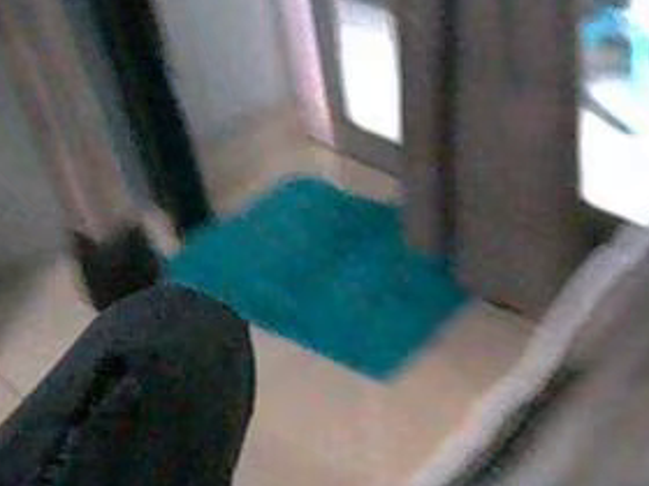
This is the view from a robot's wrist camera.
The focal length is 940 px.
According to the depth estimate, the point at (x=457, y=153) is 1165 mm from the camera.
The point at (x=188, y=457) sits 88 mm from the camera.
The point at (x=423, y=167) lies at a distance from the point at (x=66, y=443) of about 1135 mm.
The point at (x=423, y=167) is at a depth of 1194 mm.
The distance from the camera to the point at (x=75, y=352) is 88 mm.
